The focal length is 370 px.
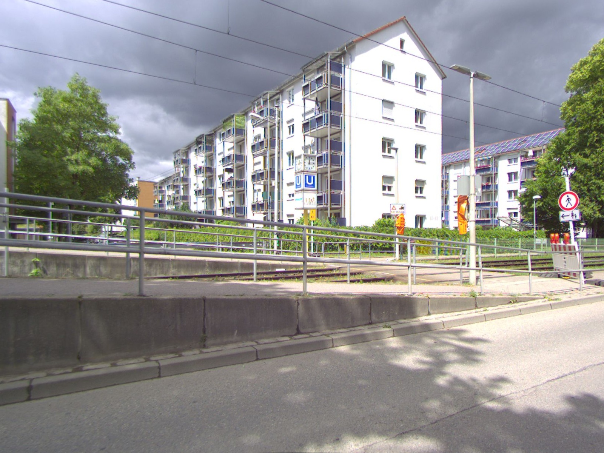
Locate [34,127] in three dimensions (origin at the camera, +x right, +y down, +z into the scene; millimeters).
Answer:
(-19419, -6874, 27066)

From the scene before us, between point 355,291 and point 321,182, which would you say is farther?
point 321,182

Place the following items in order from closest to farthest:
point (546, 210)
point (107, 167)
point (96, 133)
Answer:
point (96, 133), point (107, 167), point (546, 210)

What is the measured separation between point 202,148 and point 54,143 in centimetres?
2046

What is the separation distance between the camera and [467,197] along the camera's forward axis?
30.6 feet

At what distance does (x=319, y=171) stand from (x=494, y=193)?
145 feet

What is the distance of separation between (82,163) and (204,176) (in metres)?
25.5

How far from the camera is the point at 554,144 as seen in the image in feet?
118

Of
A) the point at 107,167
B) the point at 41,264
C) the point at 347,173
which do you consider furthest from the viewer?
the point at 107,167

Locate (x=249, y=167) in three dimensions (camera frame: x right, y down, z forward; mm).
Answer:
(-5660, -6126, 40380)

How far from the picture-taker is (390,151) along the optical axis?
94.0ft

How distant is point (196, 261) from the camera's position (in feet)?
41.6

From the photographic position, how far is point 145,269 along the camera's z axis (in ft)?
39.0

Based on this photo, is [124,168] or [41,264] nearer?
[41,264]

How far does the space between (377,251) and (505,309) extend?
14.5 m

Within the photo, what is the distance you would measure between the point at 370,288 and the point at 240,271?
7.19m

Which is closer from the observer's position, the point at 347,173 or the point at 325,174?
the point at 347,173

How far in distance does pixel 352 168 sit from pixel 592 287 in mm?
18968

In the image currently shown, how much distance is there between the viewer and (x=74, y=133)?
90.8 feet

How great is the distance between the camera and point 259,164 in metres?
38.5

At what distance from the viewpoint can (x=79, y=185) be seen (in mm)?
32027

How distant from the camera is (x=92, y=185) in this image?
3265 cm

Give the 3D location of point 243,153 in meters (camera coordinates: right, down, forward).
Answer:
(-6.48, -7.80, 41.08)
